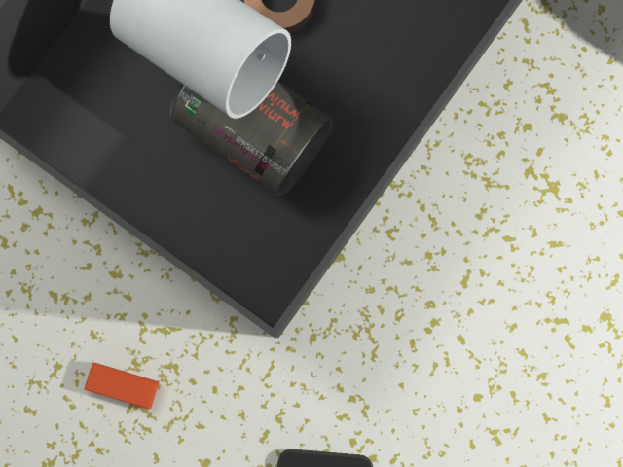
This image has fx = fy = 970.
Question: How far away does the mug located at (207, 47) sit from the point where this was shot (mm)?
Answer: ~658 mm

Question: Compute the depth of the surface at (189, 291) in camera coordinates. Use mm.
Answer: ~790 mm

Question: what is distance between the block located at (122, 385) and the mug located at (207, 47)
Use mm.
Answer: ~282 mm

